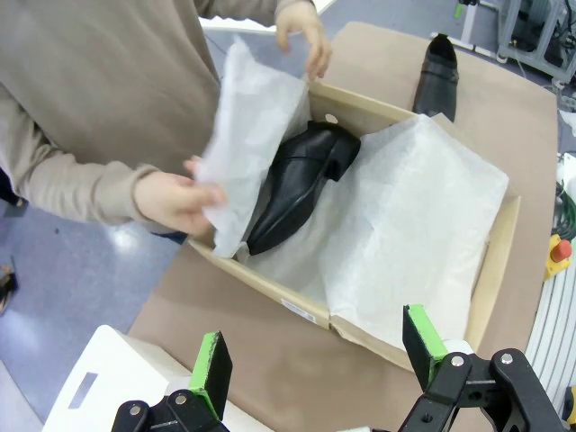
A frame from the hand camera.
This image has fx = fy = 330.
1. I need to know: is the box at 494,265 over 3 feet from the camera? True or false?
False
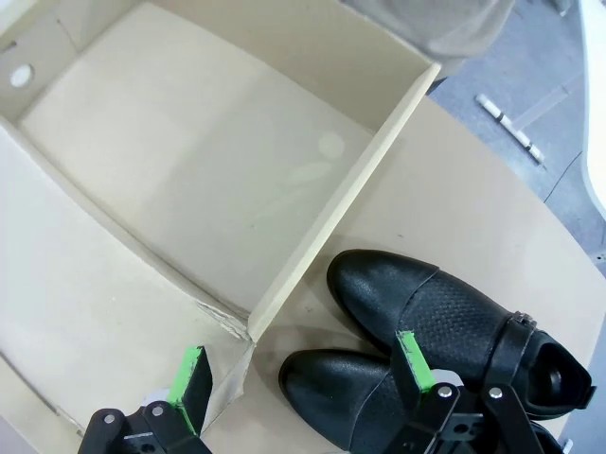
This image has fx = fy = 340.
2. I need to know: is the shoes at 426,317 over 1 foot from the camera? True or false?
False
